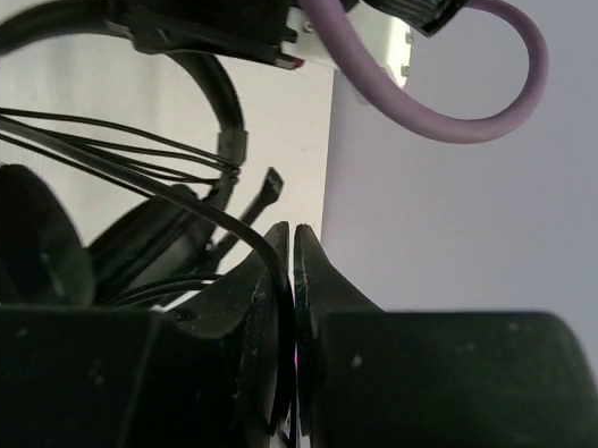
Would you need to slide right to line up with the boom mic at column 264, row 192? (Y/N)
N

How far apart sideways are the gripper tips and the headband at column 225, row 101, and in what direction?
Left 52mm

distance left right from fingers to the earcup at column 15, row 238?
Left 132mm

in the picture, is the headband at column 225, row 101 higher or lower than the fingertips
Higher

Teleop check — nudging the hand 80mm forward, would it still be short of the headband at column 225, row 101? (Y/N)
Y

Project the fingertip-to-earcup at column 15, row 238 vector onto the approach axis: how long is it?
27mm

